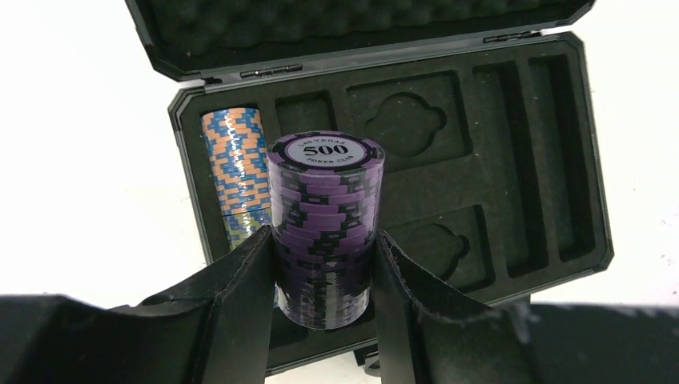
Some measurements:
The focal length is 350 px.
**Question:** Can you tell me whether the spot at pixel (218, 265) or the open briefcase at (416, 187) is closer to the camera?
**Answer:** The spot at pixel (218, 265).

**Question:** Can you tell me whether the spot at pixel (119, 35) or the spot at pixel (198, 86) is closer to the camera?
**Answer:** The spot at pixel (198, 86).

**Question:** Can you tell me whether the spot at pixel (180, 190) or the spot at pixel (196, 126) is closer to the camera?
**Answer:** The spot at pixel (196, 126).

**Question:** Can you tell me whether the spot at pixel (486, 215) or the spot at pixel (189, 139) is closer to the camera?
**Answer:** The spot at pixel (189, 139).

